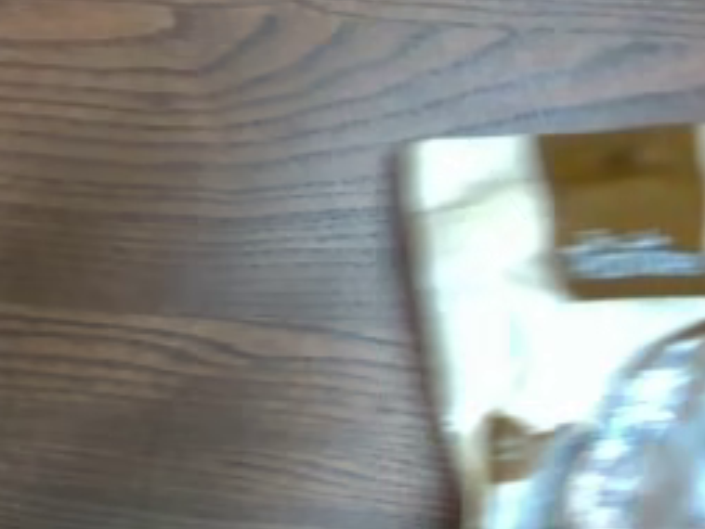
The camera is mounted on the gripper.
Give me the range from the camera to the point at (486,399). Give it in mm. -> 354 mm or so.
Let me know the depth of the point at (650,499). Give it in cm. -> Maybe 34.9 cm.
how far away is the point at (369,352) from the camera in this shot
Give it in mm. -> About 362 mm.
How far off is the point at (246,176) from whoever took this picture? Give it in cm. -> 35.7 cm from the camera.
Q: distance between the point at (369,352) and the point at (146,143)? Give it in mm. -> That's roughly 121 mm.
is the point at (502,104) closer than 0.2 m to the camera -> Nope.
